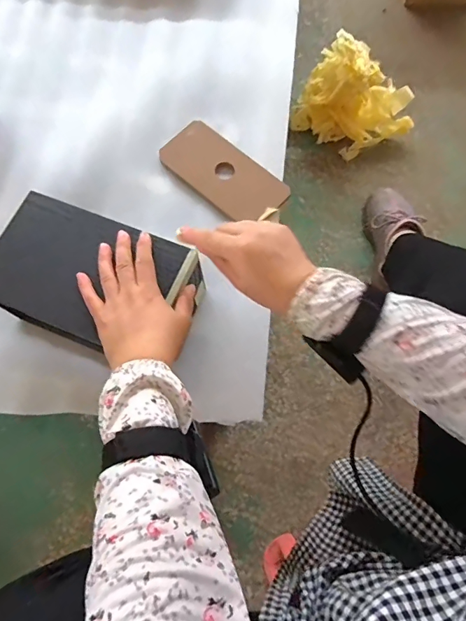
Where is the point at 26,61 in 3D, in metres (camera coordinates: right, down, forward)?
(-0.342, -0.413, 0.676)

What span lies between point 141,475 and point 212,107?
0.579 m

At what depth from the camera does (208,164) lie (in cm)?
60.5

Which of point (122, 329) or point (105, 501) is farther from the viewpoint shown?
point (122, 329)

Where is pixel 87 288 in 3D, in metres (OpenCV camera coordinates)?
(-0.152, -0.023, 0.426)

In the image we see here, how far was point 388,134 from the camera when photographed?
92.1 cm

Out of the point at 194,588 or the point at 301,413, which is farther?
the point at 301,413

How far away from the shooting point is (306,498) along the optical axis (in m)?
0.701

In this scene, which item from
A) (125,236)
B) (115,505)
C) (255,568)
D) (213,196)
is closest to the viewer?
(115,505)

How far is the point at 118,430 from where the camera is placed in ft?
1.029

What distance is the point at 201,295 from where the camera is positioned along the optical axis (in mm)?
538

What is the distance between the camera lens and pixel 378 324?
0.345 m

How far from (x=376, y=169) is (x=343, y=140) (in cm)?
9.9

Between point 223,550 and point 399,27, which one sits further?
point 399,27

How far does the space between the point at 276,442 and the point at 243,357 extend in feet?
0.937

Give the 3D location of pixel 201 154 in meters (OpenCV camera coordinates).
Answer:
(-0.046, -0.233, 0.609)

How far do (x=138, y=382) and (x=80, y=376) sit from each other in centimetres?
22.8

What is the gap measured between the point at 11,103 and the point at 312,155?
0.600m

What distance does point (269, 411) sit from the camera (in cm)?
75.0

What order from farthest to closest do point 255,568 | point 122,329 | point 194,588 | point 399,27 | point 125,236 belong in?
1. point 399,27
2. point 255,568
3. point 125,236
4. point 122,329
5. point 194,588

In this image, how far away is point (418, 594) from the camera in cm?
26.1

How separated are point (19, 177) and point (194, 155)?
0.884ft

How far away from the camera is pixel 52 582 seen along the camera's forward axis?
318 mm
